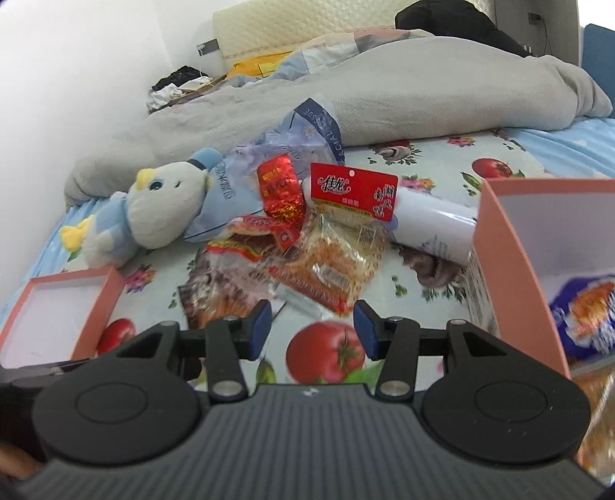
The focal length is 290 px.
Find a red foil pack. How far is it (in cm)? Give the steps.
Pixel: (278, 189)
Opposite edges: (261, 197), (301, 189)
Apparent size = √((301 - 261)² + (197 - 189)²) = 41 px
Physical size ≈ 5.4 cm
Depth = focal length × physical size / apparent size = 290 × 5.4 / 41 = 38.2 cm
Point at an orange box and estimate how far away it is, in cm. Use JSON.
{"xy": [511, 262], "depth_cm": 13.2}
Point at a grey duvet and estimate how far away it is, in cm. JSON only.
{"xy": [384, 96], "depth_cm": 45.0}
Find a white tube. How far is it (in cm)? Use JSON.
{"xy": [434, 223], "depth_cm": 24.8}
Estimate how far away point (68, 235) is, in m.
0.310
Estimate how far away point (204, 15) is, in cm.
142.1
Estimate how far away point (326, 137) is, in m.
0.356
